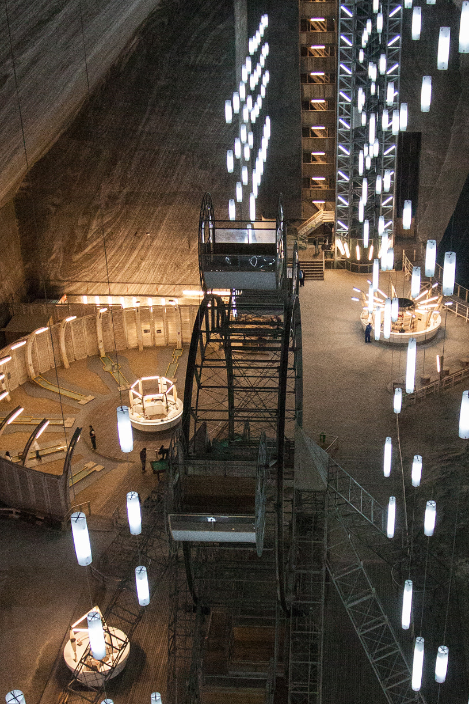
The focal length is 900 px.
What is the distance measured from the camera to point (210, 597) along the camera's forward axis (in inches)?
474

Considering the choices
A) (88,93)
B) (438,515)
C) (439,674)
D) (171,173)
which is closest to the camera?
(439,674)

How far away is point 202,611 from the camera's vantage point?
40.1 ft

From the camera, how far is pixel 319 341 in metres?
20.5

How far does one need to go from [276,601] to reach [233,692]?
1.29 meters

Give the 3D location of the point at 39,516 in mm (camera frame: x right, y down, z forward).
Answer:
(-3440, 2915, 16054)

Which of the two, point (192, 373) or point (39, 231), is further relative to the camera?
point (39, 231)

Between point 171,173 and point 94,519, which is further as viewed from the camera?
point 171,173

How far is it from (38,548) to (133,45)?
1045 centimetres

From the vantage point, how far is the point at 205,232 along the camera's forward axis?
45.3 ft

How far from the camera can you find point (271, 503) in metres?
13.1

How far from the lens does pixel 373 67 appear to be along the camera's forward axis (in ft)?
75.5

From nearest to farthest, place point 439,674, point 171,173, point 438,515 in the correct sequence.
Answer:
1. point 439,674
2. point 438,515
3. point 171,173

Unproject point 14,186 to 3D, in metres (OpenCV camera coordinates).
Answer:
(-4.54, -3.40, 19.14)

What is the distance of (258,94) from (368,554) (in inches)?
580

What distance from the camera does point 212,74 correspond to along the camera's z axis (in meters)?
21.0

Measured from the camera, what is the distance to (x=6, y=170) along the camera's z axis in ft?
51.6

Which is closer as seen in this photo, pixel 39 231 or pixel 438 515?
pixel 438 515

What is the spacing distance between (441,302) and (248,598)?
10292 mm

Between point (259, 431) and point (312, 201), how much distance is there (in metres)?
13.7

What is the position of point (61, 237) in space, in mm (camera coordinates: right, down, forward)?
(-4359, -2897, 23323)

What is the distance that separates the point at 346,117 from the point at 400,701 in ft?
54.7

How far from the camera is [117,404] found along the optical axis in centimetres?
2004
